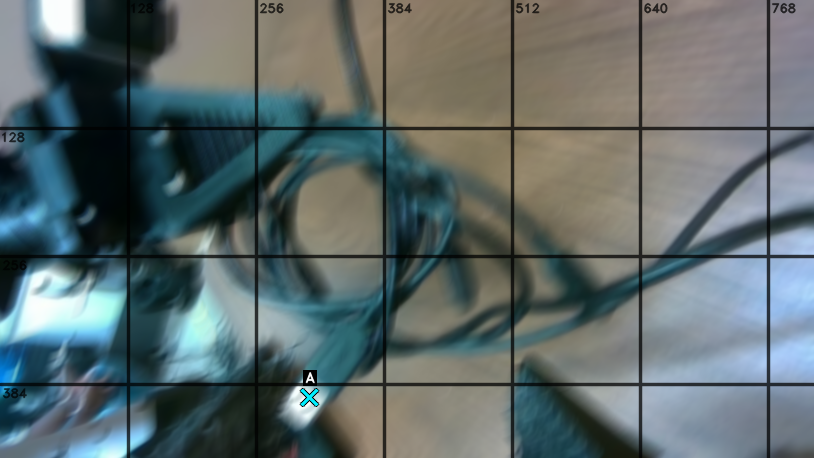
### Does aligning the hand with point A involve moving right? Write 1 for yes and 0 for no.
0

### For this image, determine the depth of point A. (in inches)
6.2

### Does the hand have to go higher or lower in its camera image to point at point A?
down

